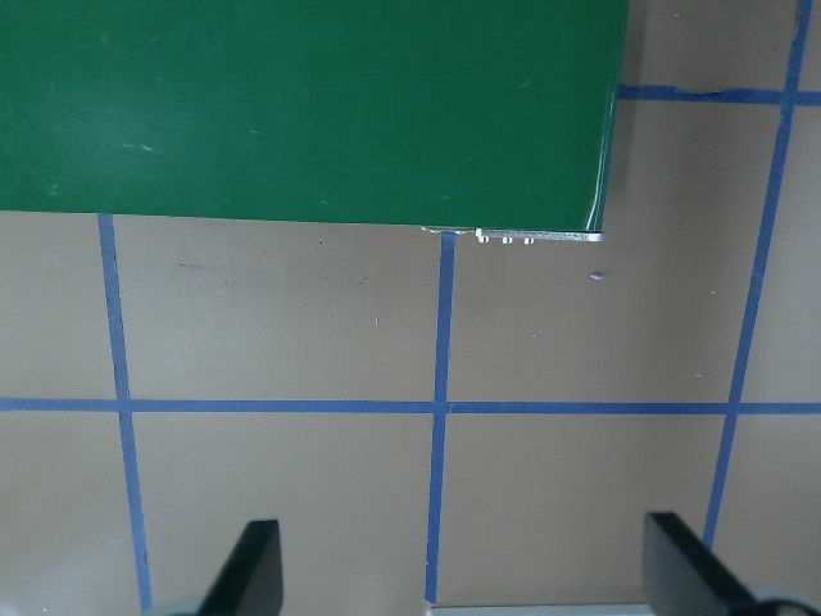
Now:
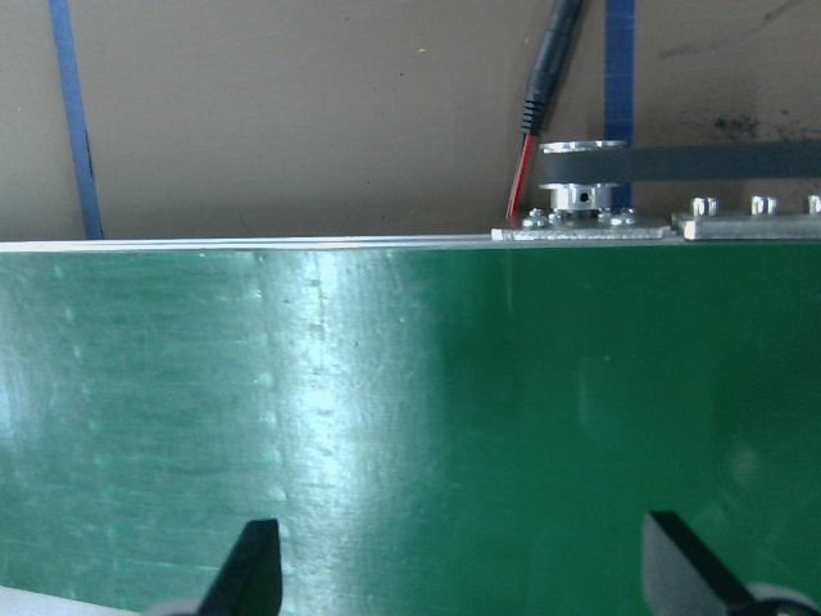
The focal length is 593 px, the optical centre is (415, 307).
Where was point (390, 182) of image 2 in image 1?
out of view
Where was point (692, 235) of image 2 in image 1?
out of view
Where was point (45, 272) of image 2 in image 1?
out of view
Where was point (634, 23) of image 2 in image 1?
out of view
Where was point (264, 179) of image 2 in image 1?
out of view
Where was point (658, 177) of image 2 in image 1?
out of view
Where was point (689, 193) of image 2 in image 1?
out of view
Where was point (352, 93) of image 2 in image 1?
out of view
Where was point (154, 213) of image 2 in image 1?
out of view
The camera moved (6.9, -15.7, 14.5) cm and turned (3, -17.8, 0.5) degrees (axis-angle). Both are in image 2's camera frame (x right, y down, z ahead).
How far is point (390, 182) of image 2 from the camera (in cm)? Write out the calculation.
Match in image 1: out of view, so can't triangulate
Depth by eye ≈ 24.7 cm
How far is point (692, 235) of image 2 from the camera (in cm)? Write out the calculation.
Match in image 1: out of view, so can't triangulate
Depth by eye ≈ 15.7 cm
